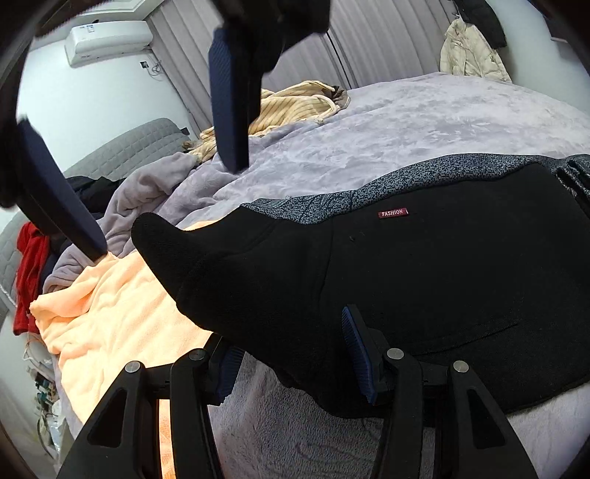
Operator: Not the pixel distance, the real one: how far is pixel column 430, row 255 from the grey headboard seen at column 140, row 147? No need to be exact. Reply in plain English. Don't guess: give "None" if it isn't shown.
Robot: It's about 1.60 m.
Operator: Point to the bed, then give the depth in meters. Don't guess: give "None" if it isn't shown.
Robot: column 424, row 125, 0.30 m
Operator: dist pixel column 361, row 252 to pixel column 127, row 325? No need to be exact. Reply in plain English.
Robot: 0.26 m
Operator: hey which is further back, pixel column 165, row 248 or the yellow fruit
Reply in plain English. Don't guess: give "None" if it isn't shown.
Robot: None
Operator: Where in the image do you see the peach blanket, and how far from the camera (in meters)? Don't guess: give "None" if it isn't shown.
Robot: column 110, row 306, 0.27 m
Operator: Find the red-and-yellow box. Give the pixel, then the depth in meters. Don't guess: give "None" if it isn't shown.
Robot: None
